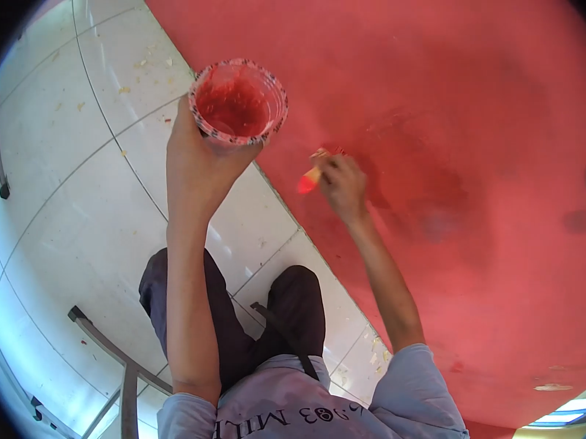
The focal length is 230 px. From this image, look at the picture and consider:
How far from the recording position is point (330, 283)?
82.5cm

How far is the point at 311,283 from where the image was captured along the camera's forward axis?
65.3cm

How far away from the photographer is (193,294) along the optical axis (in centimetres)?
20.4

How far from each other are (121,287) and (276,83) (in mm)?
595

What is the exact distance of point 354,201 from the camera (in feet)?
1.23

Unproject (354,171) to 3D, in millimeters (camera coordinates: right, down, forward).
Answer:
(102, -81, 364)

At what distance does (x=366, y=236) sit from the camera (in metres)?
0.37

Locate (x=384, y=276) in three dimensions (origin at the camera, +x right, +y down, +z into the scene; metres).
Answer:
(0.151, 0.093, 0.344)

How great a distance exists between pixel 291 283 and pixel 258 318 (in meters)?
0.19

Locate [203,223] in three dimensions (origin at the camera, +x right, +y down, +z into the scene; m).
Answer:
(-0.082, 0.004, 0.195)

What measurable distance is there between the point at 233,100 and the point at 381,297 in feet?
1.22

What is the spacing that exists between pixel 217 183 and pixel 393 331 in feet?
1.17

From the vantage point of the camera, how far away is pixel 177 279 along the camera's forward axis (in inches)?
7.81

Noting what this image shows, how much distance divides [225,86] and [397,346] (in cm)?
45.3

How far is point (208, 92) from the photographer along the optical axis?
19.2 centimetres

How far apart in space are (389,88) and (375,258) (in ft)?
0.93

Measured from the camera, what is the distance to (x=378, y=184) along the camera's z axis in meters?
0.45

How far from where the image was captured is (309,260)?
2.572ft
